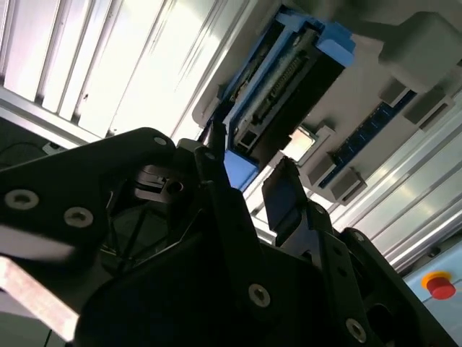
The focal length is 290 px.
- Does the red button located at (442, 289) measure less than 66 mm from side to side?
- Yes
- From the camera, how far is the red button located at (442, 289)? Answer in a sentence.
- The estimated depth of the red button located at (442, 289) from the camera is 0.36 m.
